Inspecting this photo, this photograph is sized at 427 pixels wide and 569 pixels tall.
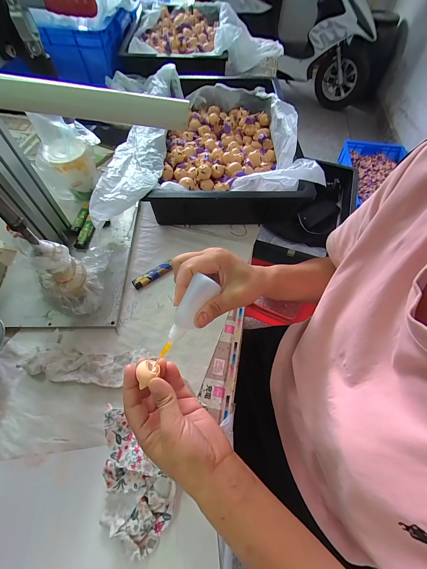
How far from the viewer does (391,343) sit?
23.1 cm

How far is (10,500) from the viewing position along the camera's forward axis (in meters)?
0.280

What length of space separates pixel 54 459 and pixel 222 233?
1.405 ft

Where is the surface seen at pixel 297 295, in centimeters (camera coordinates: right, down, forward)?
(12.8, 1.7, 37.6)

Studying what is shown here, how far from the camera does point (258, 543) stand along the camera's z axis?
216mm

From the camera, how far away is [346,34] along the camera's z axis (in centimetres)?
160.6

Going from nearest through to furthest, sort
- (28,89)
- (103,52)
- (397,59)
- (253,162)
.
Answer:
(28,89) → (253,162) → (103,52) → (397,59)

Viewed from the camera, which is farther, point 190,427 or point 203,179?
point 203,179

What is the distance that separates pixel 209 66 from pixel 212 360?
2.814ft

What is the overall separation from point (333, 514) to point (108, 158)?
0.783 meters

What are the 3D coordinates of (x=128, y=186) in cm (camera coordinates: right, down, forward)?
(-14.0, -16.3, 40.8)

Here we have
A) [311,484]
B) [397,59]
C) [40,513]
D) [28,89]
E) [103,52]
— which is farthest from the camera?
[397,59]

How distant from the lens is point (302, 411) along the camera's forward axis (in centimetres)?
34.9

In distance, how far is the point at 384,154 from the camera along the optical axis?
1596 mm

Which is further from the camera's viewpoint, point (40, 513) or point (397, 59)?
point (397, 59)

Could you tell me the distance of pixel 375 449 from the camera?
0.197m

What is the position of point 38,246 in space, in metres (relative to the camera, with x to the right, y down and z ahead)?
(-0.219, -0.048, 0.309)

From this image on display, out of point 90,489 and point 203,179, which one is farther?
point 203,179

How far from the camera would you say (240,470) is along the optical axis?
0.808ft

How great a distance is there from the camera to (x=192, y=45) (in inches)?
26.58

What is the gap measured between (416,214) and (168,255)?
0.361 metres

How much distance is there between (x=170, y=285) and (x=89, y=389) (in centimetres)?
19.6

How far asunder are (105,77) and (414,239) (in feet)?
2.897
